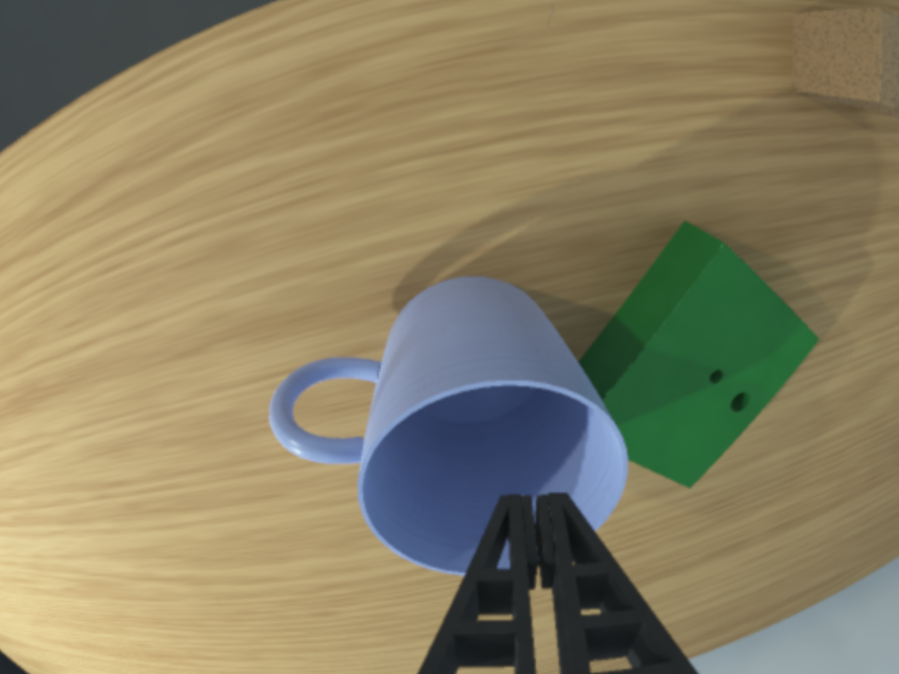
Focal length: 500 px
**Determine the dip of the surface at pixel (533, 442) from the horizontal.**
About 87°.

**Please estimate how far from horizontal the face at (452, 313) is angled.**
About 87°.

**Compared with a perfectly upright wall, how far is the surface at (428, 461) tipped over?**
About 3°.

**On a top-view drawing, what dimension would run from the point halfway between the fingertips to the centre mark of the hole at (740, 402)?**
About 15.5 centimeters.

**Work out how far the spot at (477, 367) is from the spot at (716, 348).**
About 13.9 centimeters.

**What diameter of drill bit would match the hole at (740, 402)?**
About 1.3 centimeters.

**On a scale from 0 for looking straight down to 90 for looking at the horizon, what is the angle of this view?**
About 27°.

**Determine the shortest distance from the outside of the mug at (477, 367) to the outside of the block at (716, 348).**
About 0.7 centimeters.

